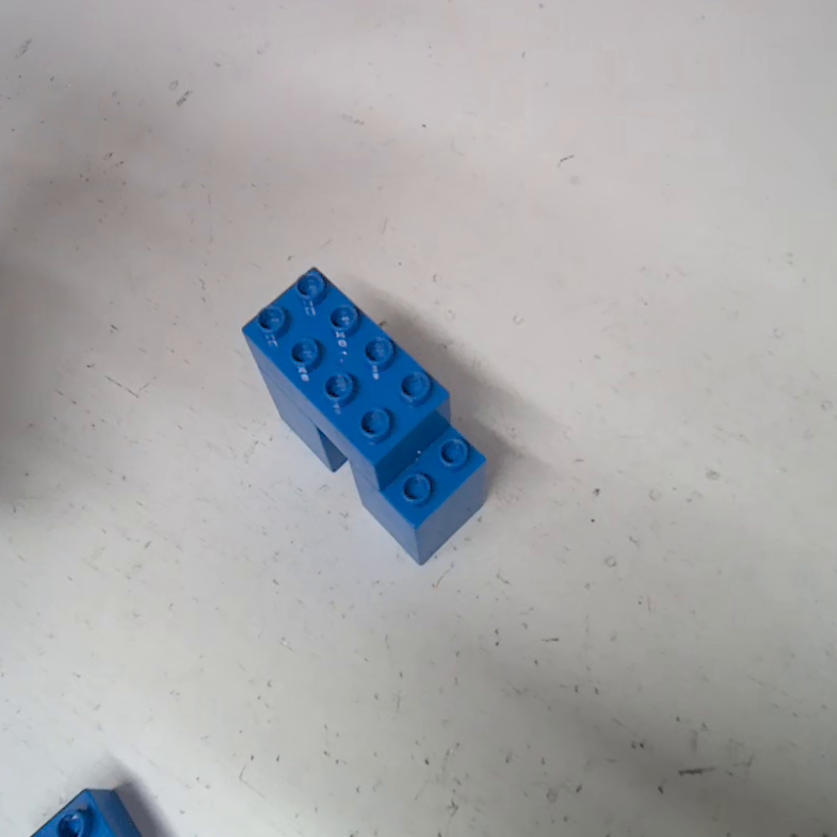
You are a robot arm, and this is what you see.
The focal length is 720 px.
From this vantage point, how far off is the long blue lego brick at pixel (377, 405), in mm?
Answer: 215
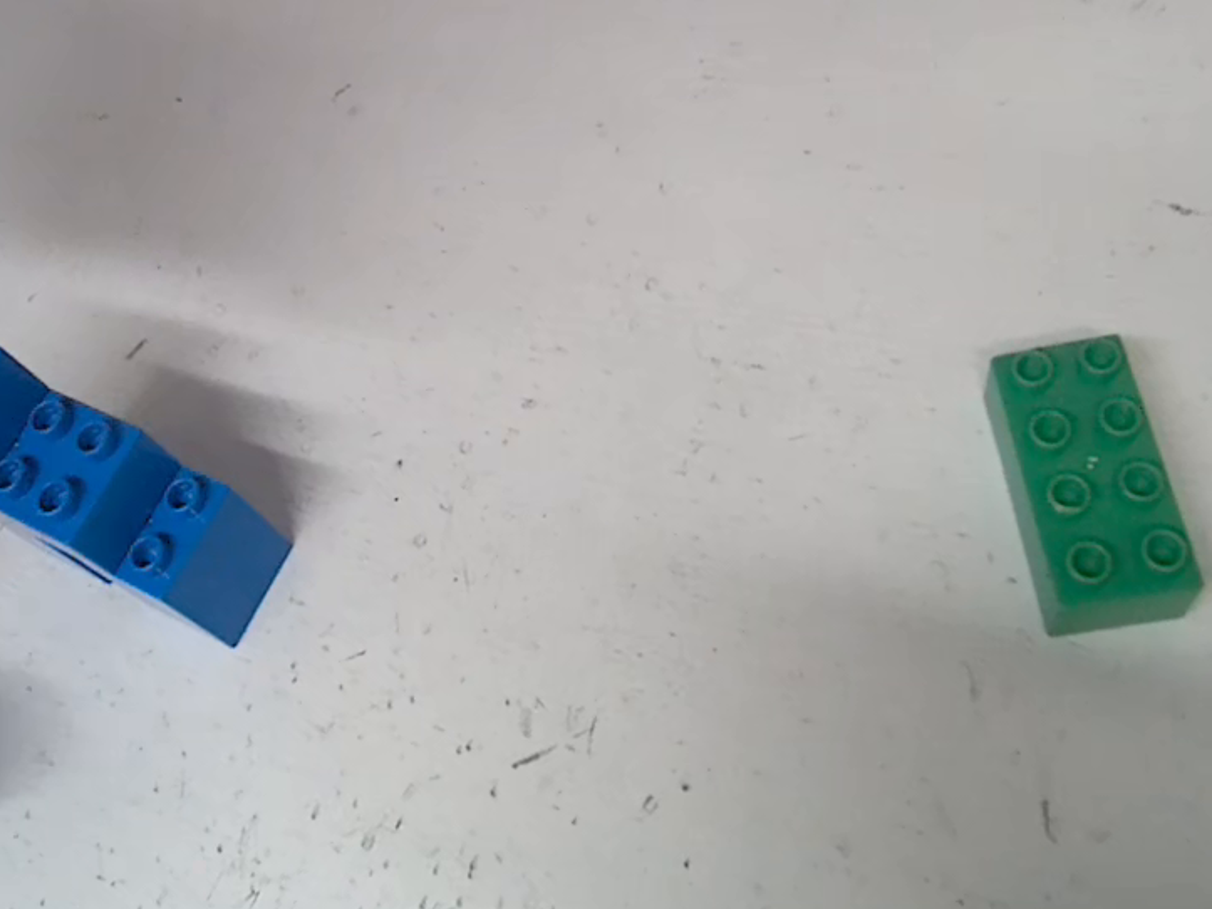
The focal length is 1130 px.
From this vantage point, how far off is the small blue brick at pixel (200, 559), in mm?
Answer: 292
